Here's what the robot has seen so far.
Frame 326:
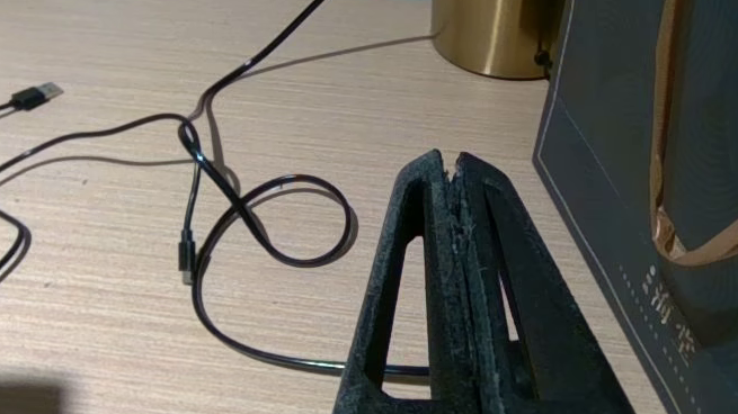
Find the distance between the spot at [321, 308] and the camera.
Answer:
~0.384 meters
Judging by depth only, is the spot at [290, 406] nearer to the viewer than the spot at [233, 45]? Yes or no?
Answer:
Yes
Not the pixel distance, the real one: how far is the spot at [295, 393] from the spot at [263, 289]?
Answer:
~0.070 meters
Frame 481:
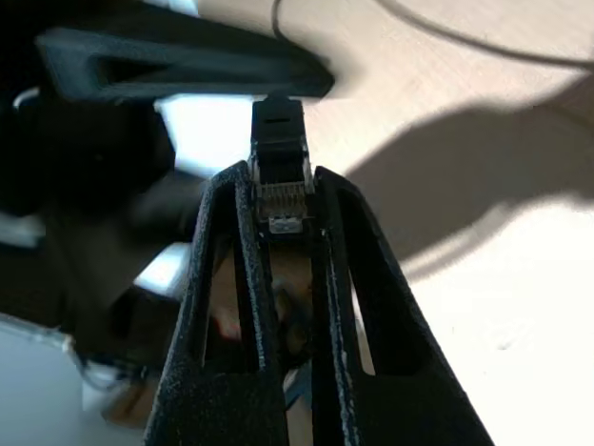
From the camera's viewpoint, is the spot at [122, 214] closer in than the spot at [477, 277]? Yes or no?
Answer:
Yes
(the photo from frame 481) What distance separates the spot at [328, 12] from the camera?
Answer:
~0.683 meters
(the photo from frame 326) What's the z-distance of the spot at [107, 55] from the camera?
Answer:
~0.566 meters
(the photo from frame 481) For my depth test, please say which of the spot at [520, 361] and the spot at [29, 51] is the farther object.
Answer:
The spot at [520, 361]
